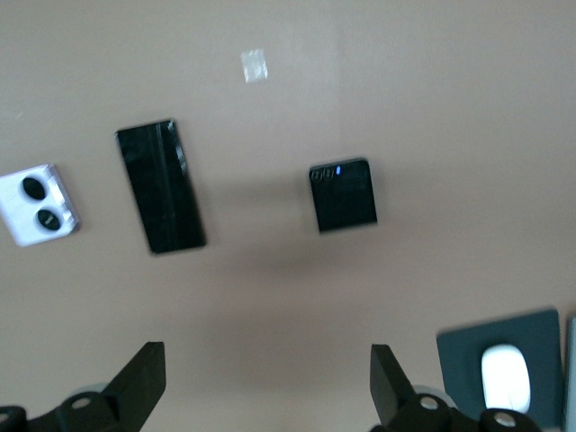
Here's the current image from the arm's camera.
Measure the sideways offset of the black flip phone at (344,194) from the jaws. Lining my fingers up with the black flip phone at (344,194) takes a sideways move of 7.3 centimeters to the right.
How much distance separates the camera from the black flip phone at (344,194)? The photo places the black flip phone at (344,194) at a depth of 41.1 centimeters.
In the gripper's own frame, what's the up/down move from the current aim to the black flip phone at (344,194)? Viewed through the wrist-mounted camera, the black flip phone at (344,194) is displaced vertically from the gripper's boresight by 7.0 centimeters up.
